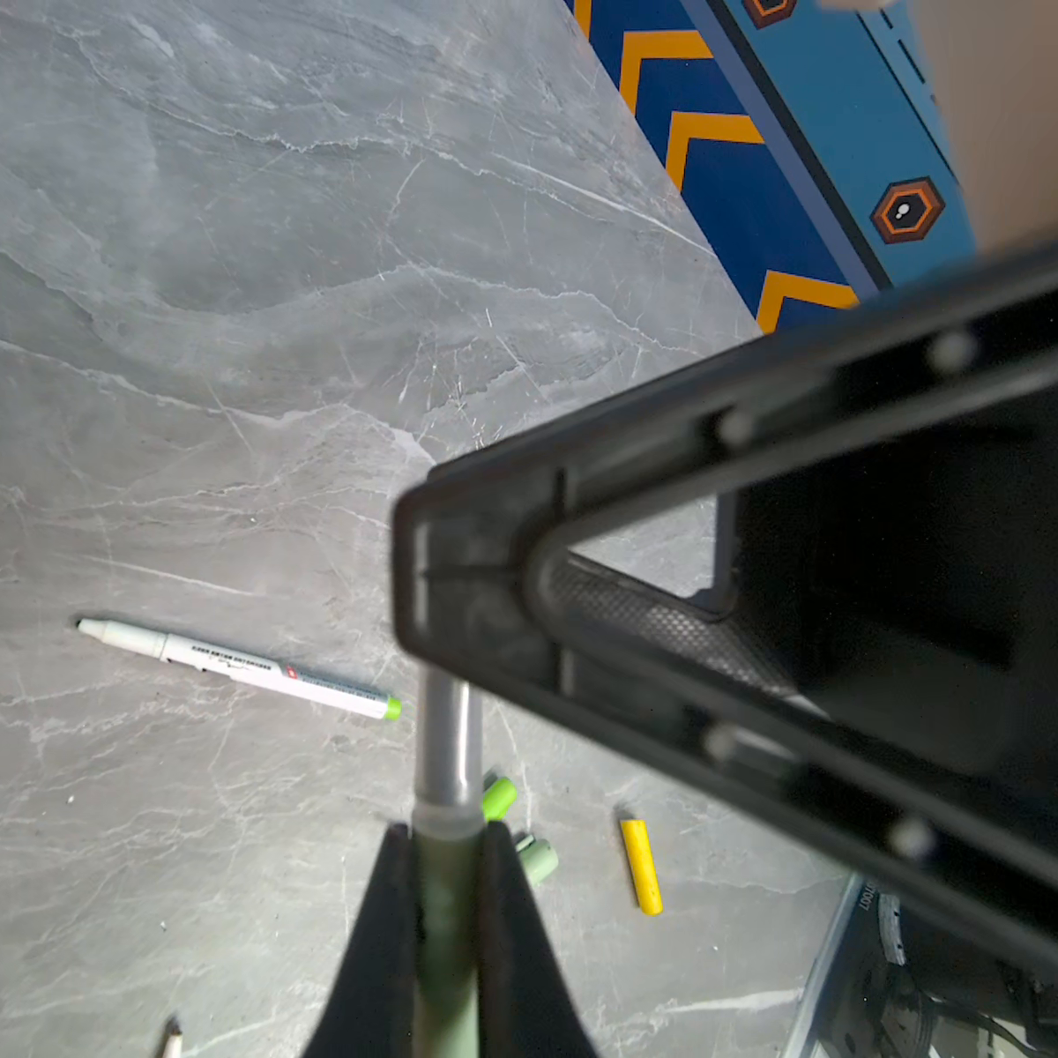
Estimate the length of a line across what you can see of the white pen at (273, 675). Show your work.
True span ≈ 12.9 cm
Endpoints: (77, 621), (400, 710)
Apparent span = √((400 - 77)² + (710 - 621)²) = 335 px
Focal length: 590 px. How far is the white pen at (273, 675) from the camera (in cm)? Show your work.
Depth = focal length × true span / apparent span = 590 × 12.9 / 335 = 22.7 cm
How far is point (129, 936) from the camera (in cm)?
20.2
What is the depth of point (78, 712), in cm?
21.2
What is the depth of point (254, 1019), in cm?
21.3
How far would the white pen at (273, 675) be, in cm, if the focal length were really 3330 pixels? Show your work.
Depth = focal length × true span / apparent span = 3330 × 12.9 / 335 = 128.2 cm
